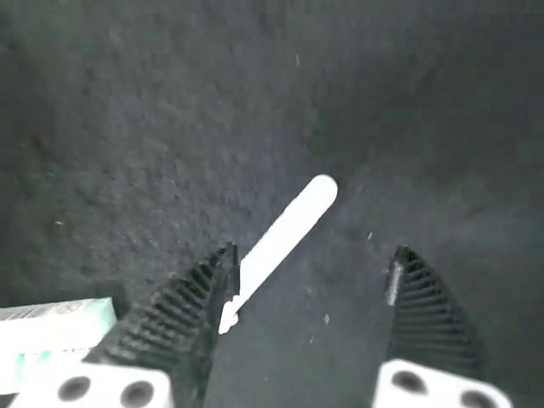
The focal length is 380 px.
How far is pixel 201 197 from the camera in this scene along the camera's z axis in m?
0.179

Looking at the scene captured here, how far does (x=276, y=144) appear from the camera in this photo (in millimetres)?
169

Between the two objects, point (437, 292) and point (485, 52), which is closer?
point (437, 292)

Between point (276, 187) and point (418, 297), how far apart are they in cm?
8.8

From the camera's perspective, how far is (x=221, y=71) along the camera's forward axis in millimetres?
161

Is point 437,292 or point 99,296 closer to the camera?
point 437,292

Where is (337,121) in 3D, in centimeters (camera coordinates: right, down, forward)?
(3.0, -3.3, 16.4)

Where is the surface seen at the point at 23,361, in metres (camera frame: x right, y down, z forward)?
(-0.128, 0.086, 0.203)

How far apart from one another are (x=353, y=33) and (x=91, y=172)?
13.0cm

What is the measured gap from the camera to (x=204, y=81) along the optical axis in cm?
16.3

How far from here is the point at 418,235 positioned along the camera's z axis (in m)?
0.178

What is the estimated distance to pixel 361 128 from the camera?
0.164 metres

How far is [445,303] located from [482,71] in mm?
104

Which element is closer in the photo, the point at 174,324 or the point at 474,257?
the point at 174,324

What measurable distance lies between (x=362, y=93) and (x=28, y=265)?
184mm

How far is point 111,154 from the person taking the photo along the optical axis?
0.176 meters

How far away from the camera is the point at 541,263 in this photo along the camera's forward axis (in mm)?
179

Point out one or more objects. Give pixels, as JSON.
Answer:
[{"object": "pen", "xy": [282, 237]}]
